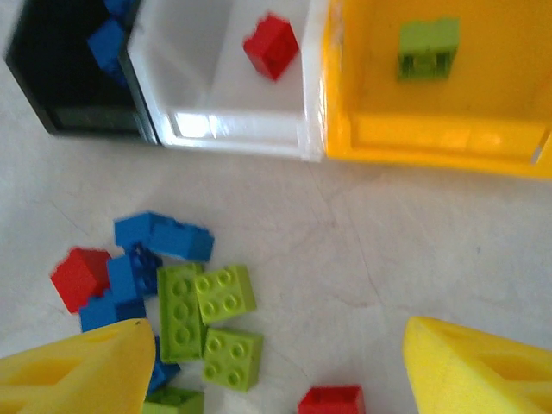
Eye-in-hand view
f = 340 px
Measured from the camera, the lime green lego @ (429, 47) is 0.192 m away.
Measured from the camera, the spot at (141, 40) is 0.207 m away.
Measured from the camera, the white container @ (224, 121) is 0.222 m away.
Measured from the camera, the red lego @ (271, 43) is 0.229 m away.
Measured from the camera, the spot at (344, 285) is 0.214 m away.
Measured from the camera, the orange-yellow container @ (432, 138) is 0.182 m away.
